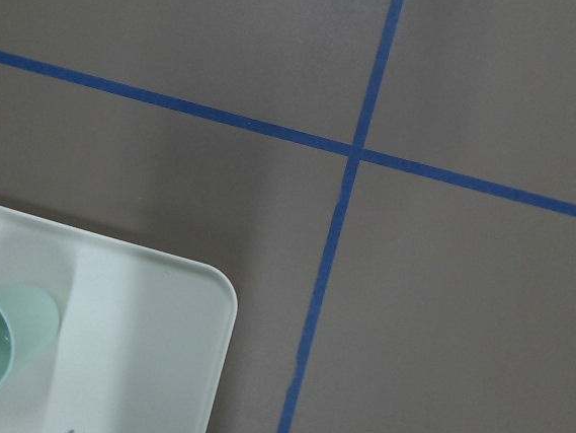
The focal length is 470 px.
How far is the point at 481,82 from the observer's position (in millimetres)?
397

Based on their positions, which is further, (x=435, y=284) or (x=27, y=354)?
(x=435, y=284)

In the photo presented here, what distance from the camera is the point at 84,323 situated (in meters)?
0.393

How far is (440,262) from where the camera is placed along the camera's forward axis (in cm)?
39.6

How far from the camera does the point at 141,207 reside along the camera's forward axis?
397 millimetres

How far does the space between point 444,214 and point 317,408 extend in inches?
7.74

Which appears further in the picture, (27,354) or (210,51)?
(210,51)

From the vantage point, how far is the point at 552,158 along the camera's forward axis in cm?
39.6

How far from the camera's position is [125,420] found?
0.391 m

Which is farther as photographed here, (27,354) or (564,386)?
(564,386)

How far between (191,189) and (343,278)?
5.89 inches

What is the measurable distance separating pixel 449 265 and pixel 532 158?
114 millimetres

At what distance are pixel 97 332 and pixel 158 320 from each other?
0.052 meters

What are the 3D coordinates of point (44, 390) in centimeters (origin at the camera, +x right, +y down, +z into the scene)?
(-20.7, 14.8, 39.2)

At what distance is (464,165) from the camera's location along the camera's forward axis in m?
0.396

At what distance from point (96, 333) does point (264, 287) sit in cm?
14.7

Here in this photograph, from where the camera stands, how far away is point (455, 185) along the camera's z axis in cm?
39.6

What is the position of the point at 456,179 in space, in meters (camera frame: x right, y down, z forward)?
(0.142, -0.031, 0.396)

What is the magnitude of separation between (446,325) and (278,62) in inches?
10.39

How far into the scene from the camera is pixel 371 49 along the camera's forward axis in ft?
1.304

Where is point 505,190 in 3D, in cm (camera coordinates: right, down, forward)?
(18.4, -2.2, 39.6)
